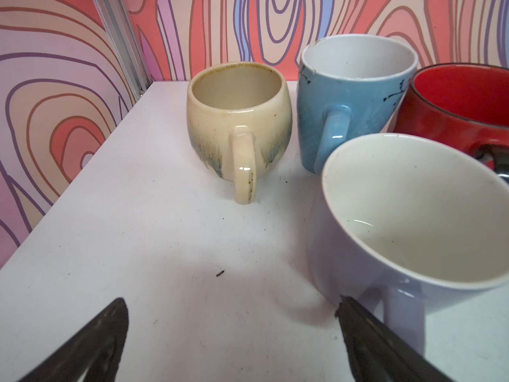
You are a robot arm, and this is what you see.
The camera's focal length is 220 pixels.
### Estimate the sideways and vertical offset of the red mug at (x=468, y=106) from the gripper's line of sight. Measure in metres. Reply in plain English.
0.21 m right and 0.06 m up, roughly.

### fingertips to the lavender mug at (x=397, y=195), full move in tool frame pls
Measure in metres. Reply in plain English.
0.12 m right, 0.02 m up and 0.07 m forward in the gripper frame.

### Still short of the red mug at (x=468, y=106) after the jaws advance 0.2 m straight ahead?
No

